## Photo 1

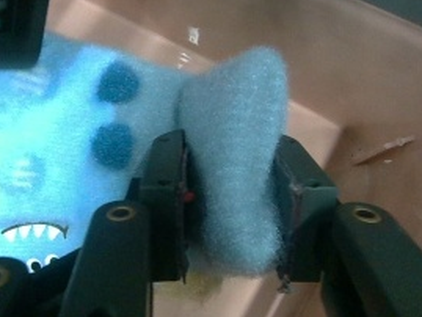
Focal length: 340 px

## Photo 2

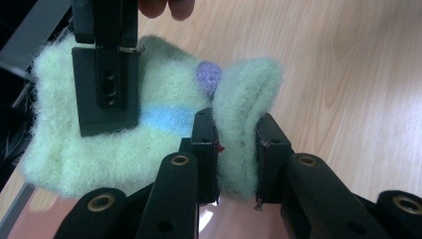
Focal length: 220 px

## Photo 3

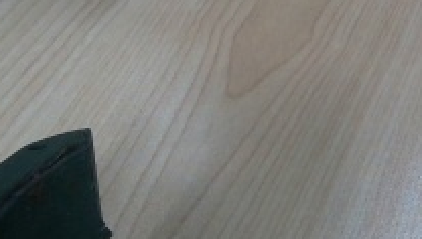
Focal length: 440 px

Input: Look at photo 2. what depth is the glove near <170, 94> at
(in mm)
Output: 112mm.
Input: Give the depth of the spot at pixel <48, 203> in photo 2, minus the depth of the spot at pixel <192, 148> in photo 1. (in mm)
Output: 238mm.
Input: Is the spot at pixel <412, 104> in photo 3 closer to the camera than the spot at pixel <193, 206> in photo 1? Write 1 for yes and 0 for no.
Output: 0
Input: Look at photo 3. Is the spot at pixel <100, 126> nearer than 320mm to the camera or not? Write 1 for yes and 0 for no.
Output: 1
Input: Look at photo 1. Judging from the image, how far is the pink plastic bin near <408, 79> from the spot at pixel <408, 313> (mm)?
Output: 80mm.
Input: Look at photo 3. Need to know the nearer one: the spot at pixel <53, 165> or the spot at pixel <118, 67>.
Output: The spot at pixel <53, 165>.
